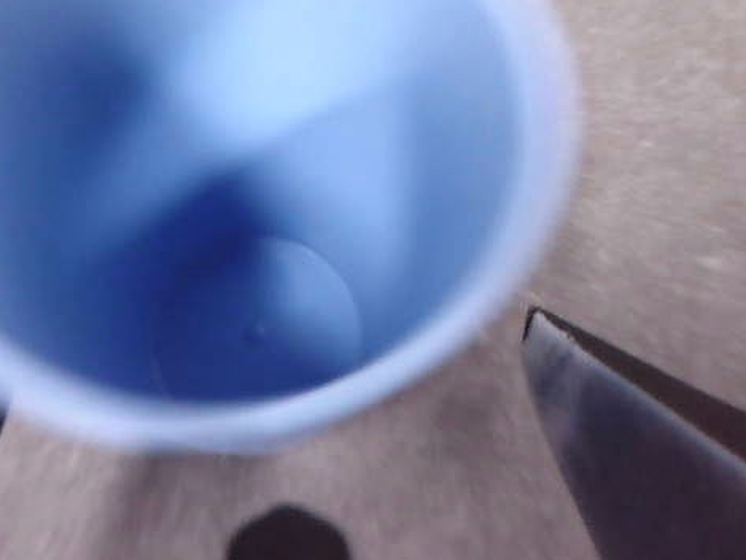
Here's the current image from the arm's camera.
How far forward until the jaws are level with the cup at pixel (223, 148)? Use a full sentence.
In the gripper's forward direction, the gap from the tips to the cup at pixel (223, 148) measures 1.4 cm.
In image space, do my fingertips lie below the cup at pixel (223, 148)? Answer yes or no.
Yes.
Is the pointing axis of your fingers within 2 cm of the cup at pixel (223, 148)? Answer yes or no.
No
